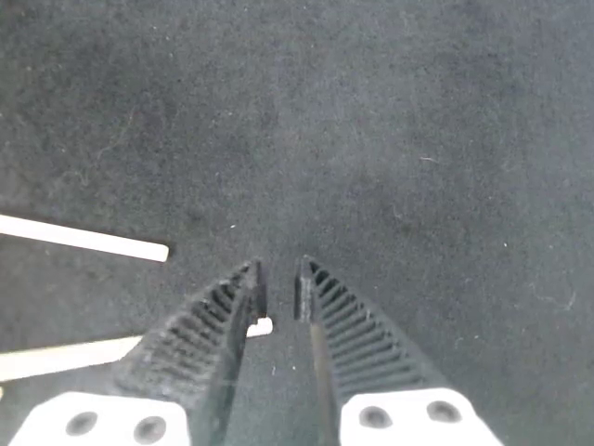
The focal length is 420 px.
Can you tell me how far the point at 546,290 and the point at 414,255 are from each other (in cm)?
6.4

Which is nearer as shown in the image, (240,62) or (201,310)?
(201,310)

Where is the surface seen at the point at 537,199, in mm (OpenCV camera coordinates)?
(107, -7, 185)

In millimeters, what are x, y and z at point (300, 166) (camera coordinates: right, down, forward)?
(3, -20, 171)

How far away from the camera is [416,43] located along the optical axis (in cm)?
17.8

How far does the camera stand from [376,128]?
17.5 centimetres

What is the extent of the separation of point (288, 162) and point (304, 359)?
80 mm

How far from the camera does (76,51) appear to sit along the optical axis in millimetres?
161

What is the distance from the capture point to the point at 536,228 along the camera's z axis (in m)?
0.185

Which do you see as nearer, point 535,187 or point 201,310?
point 201,310

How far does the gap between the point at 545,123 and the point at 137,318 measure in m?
0.190

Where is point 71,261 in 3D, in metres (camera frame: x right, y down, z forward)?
(-0.083, 0.017, 0.160)

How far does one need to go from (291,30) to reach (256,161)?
0.055 metres

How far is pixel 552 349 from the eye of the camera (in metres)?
0.186

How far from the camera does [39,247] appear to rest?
0.520 feet

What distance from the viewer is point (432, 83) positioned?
178mm

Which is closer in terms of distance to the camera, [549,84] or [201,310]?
[201,310]

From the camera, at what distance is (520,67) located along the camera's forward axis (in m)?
0.185

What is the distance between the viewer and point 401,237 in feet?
0.574

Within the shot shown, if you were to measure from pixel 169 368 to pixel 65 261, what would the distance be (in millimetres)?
98

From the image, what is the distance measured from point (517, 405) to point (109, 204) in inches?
7.47
